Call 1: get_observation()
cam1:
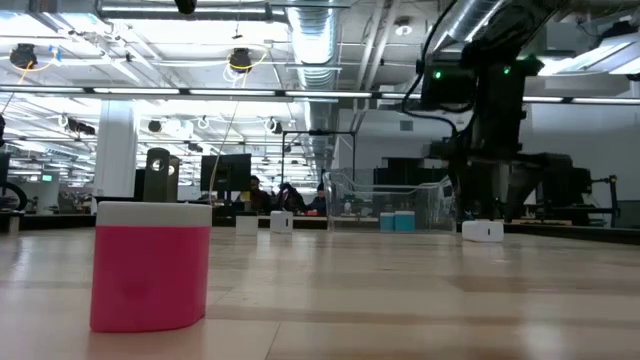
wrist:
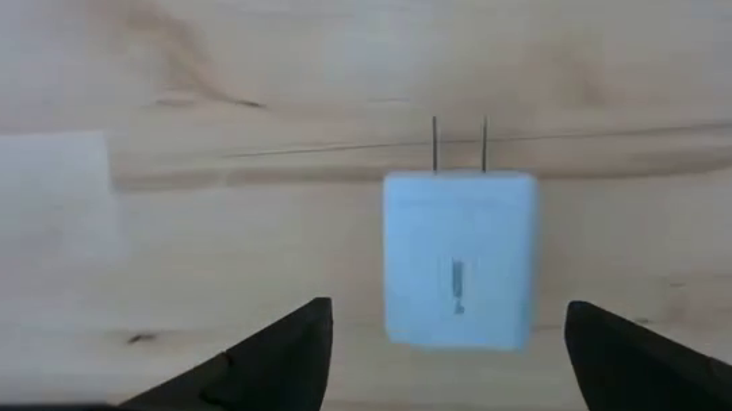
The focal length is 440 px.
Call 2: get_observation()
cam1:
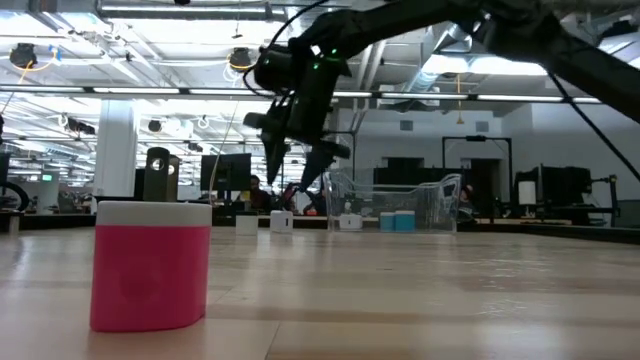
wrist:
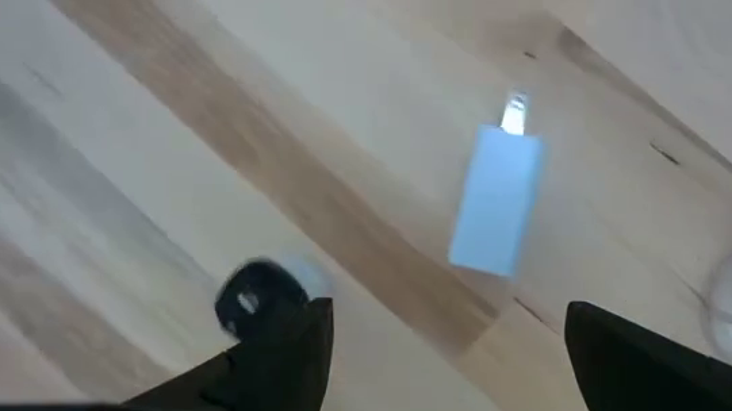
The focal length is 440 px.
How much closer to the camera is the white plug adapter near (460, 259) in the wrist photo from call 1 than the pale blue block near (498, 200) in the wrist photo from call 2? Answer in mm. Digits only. 35
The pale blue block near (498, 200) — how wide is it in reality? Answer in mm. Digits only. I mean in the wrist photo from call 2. 24
